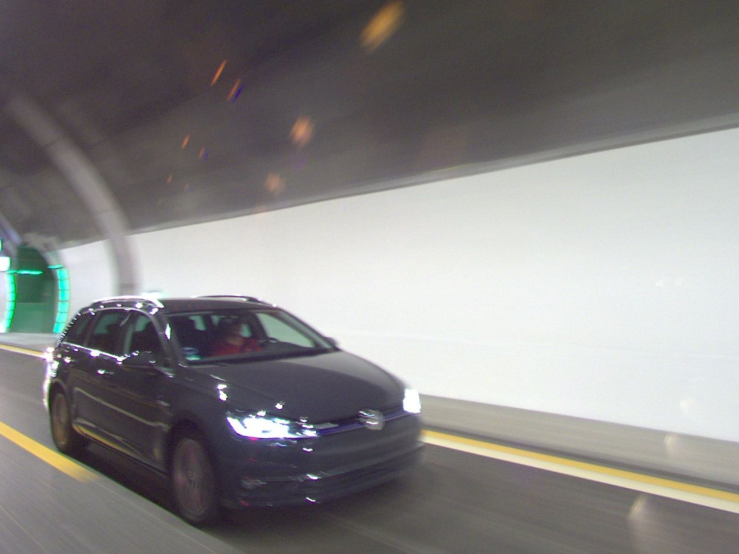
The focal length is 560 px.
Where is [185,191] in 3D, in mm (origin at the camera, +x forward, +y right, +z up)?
(12393, -3929, 1791)

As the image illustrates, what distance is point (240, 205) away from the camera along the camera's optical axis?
1127 cm

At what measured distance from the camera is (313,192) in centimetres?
970

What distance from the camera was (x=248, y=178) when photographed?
10763mm

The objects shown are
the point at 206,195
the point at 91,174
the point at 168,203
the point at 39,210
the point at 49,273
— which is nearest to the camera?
the point at 206,195

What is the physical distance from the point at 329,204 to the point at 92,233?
34.2 ft

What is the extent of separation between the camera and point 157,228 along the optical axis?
45.9 feet

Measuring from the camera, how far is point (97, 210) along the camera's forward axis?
623 inches

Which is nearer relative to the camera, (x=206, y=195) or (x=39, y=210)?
(x=206, y=195)

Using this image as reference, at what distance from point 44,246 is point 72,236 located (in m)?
2.84

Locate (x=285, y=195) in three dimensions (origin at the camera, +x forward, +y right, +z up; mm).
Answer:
(10224, -1495, 1423)

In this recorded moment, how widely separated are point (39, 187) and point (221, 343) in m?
14.1

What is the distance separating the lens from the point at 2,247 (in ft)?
75.8

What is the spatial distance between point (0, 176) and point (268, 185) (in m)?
12.8

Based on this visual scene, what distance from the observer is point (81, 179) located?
1533 centimetres

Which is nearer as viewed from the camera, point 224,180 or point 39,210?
point 224,180

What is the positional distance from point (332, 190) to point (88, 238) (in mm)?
10961

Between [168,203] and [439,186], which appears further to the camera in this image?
[168,203]

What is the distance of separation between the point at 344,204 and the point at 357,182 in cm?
56

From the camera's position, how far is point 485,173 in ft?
23.6

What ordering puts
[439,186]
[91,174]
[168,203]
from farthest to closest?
[91,174]
[168,203]
[439,186]

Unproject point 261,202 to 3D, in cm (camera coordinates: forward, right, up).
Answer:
(1080, -202, 136)

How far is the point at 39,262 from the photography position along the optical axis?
76.4 feet
